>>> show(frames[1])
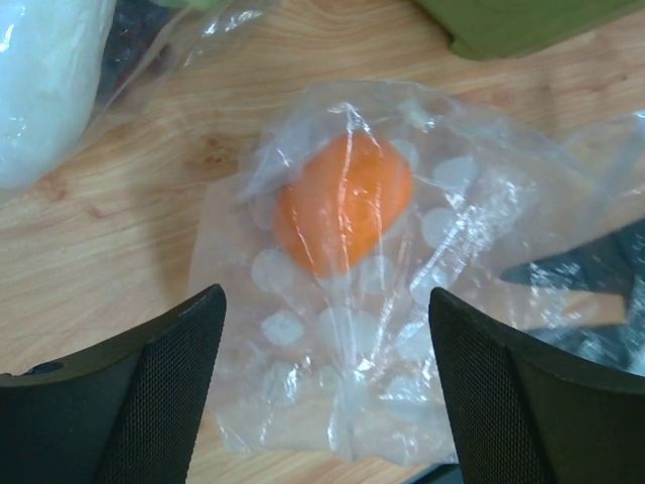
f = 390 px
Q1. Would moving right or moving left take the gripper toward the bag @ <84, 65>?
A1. Left

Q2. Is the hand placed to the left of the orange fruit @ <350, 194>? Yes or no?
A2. Yes

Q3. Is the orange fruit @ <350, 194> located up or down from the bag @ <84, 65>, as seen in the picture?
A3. Down

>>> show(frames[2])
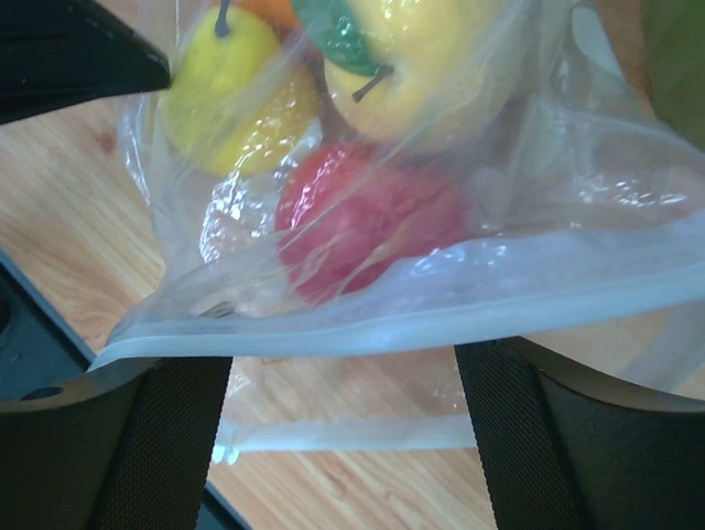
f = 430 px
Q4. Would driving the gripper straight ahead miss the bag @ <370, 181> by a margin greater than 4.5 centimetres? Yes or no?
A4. No

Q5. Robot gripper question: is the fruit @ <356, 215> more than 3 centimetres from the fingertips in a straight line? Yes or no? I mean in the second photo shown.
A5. Yes

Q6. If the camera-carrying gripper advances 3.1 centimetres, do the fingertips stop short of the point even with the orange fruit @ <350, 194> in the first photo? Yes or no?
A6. Yes

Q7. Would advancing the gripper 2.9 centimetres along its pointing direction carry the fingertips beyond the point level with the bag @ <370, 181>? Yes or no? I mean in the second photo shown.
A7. No

